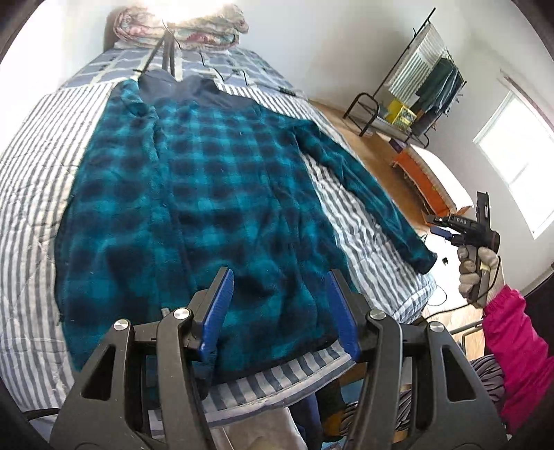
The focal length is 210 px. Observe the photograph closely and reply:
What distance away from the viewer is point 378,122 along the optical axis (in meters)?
2.248

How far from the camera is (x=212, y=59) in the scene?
0.755 m

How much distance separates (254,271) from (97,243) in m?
0.185

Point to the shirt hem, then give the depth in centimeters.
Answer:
(277, 360), 20.1 centimeters

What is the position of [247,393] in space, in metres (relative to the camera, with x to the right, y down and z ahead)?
(-0.030, 0.174, 0.171)

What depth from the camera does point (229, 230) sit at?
0.271 metres

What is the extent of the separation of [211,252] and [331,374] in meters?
0.209

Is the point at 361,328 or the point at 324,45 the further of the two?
the point at 324,45

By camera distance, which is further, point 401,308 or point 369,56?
point 369,56

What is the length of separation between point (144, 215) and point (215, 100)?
389mm

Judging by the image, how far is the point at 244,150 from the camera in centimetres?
38.6

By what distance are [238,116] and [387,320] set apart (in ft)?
1.657

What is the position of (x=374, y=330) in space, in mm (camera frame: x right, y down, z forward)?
(38, 42, 71)

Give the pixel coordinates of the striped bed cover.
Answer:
(30, 180)

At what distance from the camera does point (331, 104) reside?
7.045ft

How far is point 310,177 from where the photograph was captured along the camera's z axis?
42.6 centimetres

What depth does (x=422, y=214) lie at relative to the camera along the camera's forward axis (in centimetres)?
159.3

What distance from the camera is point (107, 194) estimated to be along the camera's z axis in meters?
0.205

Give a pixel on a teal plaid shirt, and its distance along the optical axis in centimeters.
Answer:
[214, 194], 29.7 centimeters

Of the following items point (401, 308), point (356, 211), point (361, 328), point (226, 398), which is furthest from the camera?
point (356, 211)
